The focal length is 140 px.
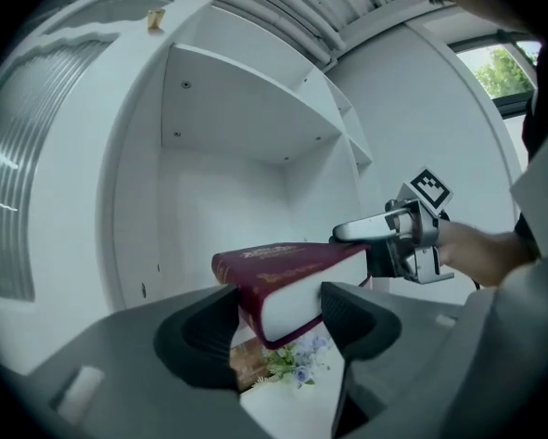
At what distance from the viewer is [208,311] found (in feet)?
0.179

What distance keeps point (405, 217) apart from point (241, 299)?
20.1 cm

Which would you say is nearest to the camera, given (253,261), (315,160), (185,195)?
(253,261)

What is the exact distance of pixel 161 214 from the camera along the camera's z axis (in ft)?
0.818

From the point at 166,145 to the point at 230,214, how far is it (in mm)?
228

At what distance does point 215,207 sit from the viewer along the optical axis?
1.063ft

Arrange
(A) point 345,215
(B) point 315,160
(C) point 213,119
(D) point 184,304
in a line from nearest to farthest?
(D) point 184,304
(C) point 213,119
(A) point 345,215
(B) point 315,160

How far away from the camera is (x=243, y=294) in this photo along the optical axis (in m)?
0.094

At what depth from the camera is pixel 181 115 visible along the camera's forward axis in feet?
0.621

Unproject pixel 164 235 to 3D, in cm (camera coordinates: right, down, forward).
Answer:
(-22.6, 3.4, 24.9)

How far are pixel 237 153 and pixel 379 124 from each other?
910mm

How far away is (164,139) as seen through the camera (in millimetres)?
234

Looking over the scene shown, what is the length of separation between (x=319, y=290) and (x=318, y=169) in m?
0.352

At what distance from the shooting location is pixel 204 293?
0.067 metres

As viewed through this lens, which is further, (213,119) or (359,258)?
(213,119)

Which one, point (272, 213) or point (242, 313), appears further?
point (272, 213)

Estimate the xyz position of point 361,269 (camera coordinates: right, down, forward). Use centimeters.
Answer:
(8.7, 5.1, 12.3)

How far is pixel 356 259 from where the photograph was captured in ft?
0.382

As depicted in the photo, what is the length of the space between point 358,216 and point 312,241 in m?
0.161

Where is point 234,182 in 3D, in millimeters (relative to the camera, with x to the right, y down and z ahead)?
(-107, -99, 361)

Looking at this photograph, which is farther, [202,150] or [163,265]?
[202,150]

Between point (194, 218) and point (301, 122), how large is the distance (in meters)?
0.319

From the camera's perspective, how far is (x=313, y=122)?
0.858 ft
